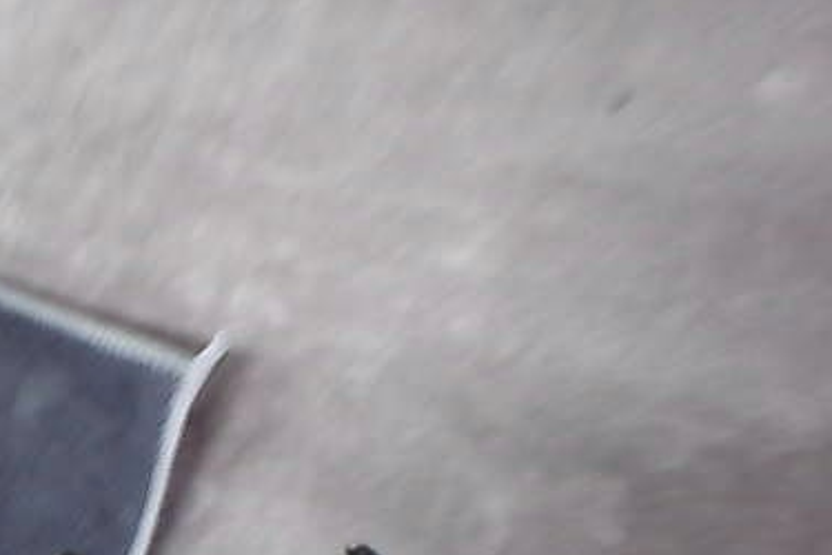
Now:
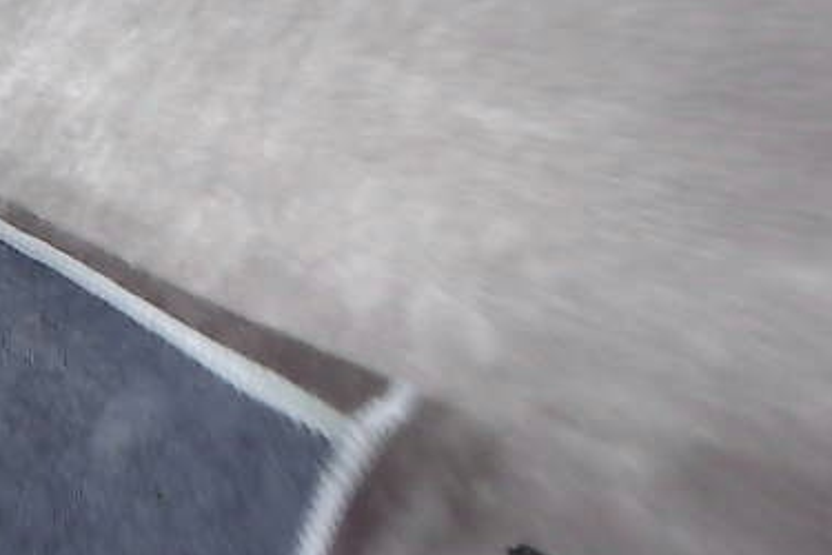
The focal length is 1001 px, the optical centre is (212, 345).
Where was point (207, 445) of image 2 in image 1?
[98, 399]
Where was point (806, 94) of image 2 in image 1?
[450, 154]
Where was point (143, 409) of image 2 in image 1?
[50, 383]
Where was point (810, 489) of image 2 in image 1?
[451, 372]
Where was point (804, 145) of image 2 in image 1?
[449, 183]
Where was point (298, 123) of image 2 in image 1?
[152, 184]
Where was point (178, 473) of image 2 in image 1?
[78, 421]
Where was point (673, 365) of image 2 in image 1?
[381, 313]
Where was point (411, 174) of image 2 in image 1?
[228, 213]
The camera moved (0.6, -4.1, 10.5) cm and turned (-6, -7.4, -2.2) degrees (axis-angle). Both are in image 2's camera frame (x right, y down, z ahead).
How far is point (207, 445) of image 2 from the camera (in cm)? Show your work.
In image 1: (98, 399)
Lens distortion: small
Without the rotation = (98, 399) rotated by (6, 7.4, 2.2) degrees = (228, 292)
Parallax in y = 292 - 445 = -153 px
Pixels from centre = 292 - 345 = -53 px
Depth = (focal length × move down - pixels from centre × move ahead) / parallax = (1001 × (-4.1) - (-53) × 10.5) / (-153) = (-4104.1 - (-556.5)) / (-153) = -3547.6 / (-153) = 23.2 cm
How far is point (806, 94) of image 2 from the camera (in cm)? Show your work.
In image 1: (450, 154)
Lens distortion: small
Without the rotation = (450, 154) rotated by (6, 7.4, 2.2) degrees = (610, 45)
Parallax in x = 610 - 806 = -196 px
Pixels from centre = 610 - 212 = 398 px
Depth = (focal length × move right - pixels from centre × move ahead) / parallax = (1001 × 0.6 - 398 × 10.5) / (-196) = (600.6 - 4179) / (-196) = -3578.4 / (-196) = 18.3 cm
